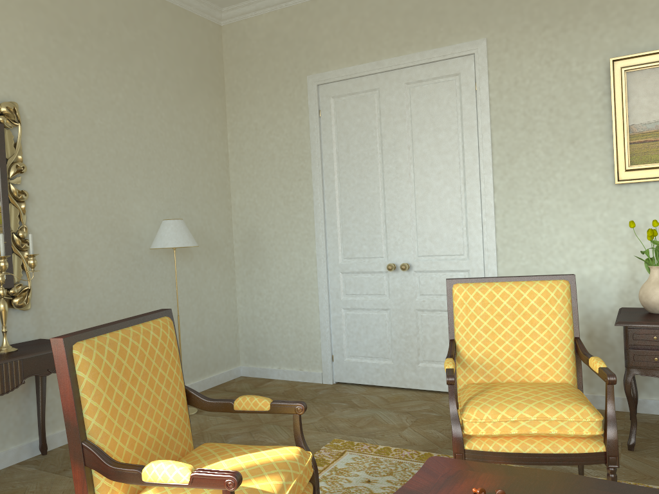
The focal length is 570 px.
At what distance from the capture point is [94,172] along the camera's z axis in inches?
169

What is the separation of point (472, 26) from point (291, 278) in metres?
2.68

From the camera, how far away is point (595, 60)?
4.06 meters

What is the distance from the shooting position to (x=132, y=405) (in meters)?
1.96

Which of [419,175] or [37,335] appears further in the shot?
[419,175]

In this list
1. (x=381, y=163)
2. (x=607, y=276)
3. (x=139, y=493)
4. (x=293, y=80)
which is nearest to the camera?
(x=139, y=493)

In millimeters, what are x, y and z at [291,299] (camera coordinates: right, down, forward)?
(-362, 496, 5399)

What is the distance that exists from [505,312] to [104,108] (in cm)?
331

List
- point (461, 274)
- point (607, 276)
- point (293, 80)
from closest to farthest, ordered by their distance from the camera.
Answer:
point (607, 276), point (461, 274), point (293, 80)

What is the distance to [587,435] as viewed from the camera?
242 centimetres

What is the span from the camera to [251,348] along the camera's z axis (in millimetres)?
5655

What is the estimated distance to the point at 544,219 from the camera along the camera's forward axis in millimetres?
4277

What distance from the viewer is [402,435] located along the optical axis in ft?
12.5

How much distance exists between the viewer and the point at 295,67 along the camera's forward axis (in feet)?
17.3

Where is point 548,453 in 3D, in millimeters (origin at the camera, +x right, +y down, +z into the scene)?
(934, 882, 2434)

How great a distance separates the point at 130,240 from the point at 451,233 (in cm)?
258

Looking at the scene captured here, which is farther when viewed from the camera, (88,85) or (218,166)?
(218,166)

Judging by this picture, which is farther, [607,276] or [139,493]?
[607,276]

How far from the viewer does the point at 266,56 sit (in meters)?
5.42

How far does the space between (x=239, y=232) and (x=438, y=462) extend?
12.8 feet

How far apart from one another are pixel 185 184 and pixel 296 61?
60.0 inches

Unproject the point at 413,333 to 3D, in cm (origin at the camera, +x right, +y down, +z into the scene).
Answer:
(71, 73, 483)

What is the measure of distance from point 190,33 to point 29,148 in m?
2.07
